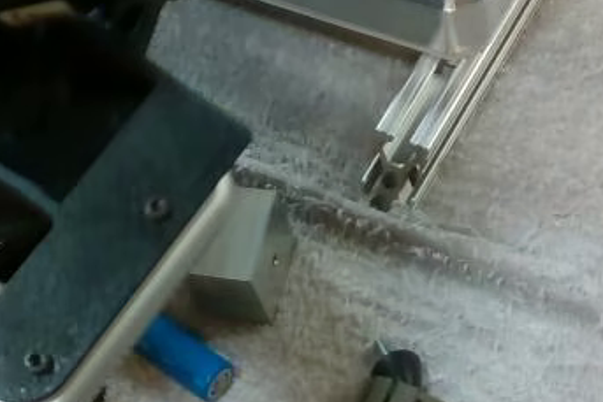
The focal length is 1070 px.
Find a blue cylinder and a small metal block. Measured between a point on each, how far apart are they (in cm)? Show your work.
Blue cylinder: pixel (169, 348), depth ~ 40.5 cm
Small metal block: pixel (236, 283), depth ~ 39.5 cm
Gap across the image ~ 3.6 cm
Depth gap = 40.5 - 39.5 = 1.0 cm
Total distance = sqrt(gap across the image**2 + depth gap**2) = sqrt(3.6**2 + 1.0**2) = 3.7 cm
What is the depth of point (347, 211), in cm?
43.4
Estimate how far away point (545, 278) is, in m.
0.405
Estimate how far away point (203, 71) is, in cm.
48.8
